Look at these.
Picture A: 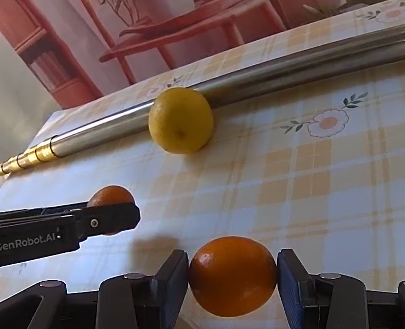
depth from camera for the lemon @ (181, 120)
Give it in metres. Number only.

0.302

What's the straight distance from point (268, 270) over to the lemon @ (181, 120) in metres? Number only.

0.191

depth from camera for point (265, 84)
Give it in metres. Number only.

0.319

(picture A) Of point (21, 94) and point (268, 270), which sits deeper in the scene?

point (21, 94)

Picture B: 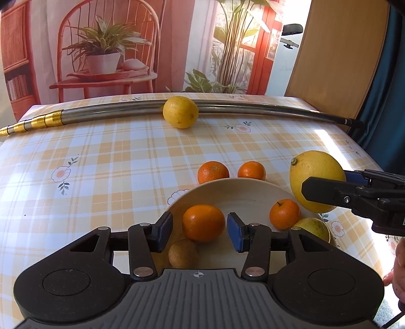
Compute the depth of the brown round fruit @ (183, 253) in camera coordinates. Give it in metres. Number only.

0.141

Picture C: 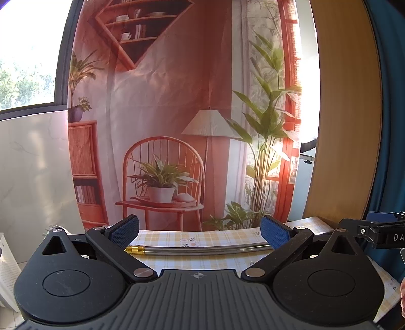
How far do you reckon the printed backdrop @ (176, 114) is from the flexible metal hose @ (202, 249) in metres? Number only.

0.580

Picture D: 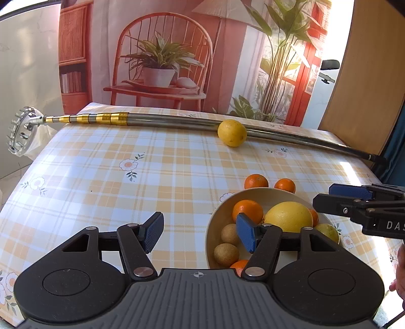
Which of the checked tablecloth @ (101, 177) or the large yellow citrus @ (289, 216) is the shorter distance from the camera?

large yellow citrus

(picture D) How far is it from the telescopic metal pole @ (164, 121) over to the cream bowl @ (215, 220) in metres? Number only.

0.267

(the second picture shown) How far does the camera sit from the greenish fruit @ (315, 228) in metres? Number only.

0.152

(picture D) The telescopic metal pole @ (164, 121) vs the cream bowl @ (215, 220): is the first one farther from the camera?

Yes.

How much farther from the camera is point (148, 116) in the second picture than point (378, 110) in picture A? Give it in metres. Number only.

0.090

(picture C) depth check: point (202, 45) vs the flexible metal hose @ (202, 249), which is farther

point (202, 45)

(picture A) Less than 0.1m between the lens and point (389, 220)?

No.

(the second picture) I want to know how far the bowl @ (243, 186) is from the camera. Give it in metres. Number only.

0.210

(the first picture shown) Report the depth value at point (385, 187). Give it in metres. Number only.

0.203

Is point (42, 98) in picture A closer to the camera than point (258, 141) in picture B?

No.

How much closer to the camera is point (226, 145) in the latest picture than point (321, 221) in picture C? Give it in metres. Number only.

0.321

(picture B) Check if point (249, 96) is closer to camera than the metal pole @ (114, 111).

No.

